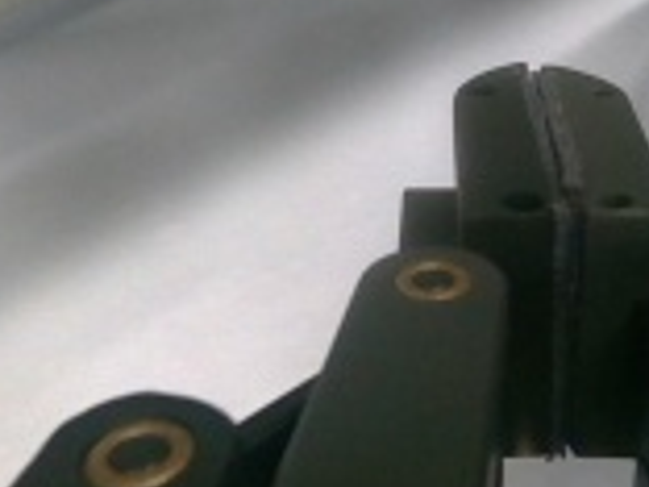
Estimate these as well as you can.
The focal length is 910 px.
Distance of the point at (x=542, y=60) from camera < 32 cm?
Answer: yes
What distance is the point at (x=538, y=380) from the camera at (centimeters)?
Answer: Close to 8.8 cm.
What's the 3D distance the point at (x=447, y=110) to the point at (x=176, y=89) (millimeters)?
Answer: 49 mm
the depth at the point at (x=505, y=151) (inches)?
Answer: It's about 3.7 in away.
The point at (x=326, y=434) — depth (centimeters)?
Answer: About 6.3 cm.
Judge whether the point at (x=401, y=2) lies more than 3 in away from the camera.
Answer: yes
